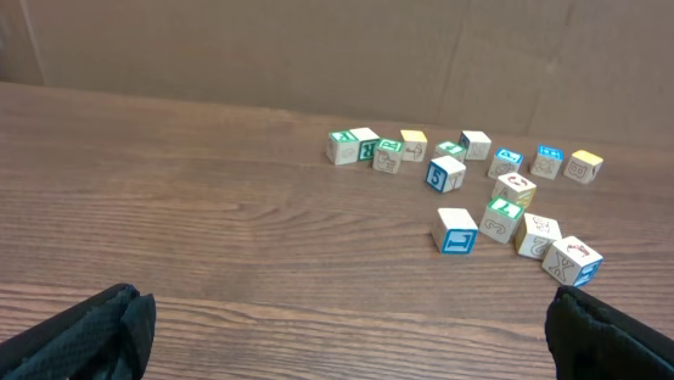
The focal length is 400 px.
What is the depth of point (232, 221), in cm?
37.6
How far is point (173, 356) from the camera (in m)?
0.25
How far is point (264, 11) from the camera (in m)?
0.57
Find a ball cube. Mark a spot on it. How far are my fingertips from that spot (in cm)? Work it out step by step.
Where the fingertips would meet: at (331, 307), depth ≈ 9.5 cm
Ball cube: at (573, 260), depth ≈ 33.4 cm
Forward = object depth − fingertip depth = 33.4 − 9.5 = 23.9 cm
Right of the fingertips ≈ 20.4 cm
Down from the fingertips ≈ 4.4 cm
Straight-line distance = √(forward² + right² + down²) = √(23.9² + 20.4² + 4.4²) = 31.7 cm
